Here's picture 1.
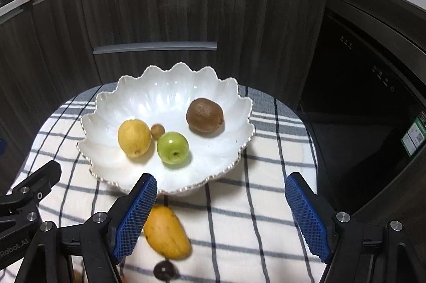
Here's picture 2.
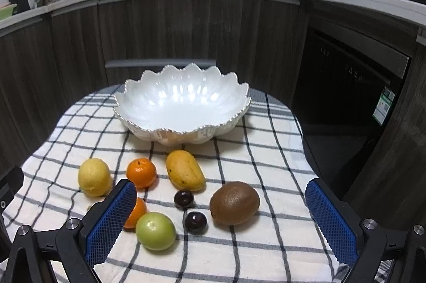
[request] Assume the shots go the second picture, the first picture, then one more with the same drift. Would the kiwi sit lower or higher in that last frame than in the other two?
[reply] Higher.
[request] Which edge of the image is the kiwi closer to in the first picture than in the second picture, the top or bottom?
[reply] Top.
